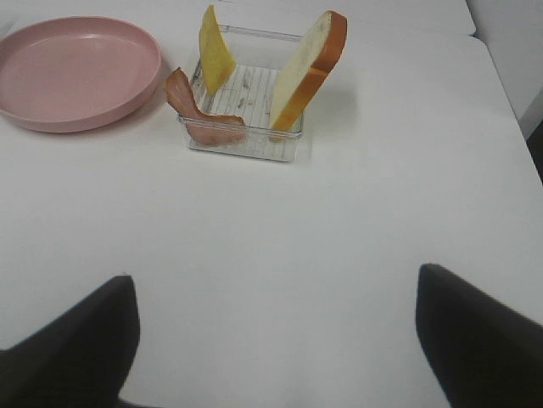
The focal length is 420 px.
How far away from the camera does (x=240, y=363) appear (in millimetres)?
335

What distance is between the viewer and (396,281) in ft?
1.28

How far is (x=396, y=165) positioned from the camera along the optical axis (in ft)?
1.58

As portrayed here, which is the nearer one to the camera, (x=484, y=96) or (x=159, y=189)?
(x=159, y=189)

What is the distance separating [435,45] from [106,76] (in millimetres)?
472

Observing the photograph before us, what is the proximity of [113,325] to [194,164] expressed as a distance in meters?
0.37

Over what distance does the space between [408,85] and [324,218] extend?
0.26 metres

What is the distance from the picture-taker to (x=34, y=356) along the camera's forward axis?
7.8cm

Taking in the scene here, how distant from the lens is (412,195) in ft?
1.49

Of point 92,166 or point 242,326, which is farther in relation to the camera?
point 92,166

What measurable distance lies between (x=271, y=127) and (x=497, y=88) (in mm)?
334

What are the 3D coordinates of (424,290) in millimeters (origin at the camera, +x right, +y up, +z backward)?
(41, -27, -114)

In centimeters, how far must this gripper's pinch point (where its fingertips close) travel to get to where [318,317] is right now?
25.7

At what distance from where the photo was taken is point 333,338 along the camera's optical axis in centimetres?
35.2

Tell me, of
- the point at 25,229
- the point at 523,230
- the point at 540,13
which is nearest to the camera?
the point at 25,229

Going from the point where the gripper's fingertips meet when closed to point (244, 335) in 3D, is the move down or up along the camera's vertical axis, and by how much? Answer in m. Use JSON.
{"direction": "down", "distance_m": 0.088}

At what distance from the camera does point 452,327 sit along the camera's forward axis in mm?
100

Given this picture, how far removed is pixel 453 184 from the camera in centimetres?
47.0

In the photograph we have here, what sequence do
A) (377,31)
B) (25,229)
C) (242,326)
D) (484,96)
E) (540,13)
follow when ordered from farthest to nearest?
(377,31) → (484,96) → (540,13) → (25,229) → (242,326)

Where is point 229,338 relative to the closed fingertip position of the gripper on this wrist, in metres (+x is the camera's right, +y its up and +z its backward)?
(-0.034, -0.090, -0.226)

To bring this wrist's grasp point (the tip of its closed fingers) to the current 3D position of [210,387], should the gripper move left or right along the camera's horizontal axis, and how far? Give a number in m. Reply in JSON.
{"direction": "left", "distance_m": 0.046}

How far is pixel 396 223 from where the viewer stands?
0.43 m

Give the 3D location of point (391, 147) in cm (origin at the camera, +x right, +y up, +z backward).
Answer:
(14.1, 4.9, -50.1)

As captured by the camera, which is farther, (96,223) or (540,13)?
(540,13)

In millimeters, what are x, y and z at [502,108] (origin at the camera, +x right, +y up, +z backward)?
(302, 105, -560)

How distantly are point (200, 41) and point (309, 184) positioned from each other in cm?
21.1

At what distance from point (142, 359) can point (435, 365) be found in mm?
277
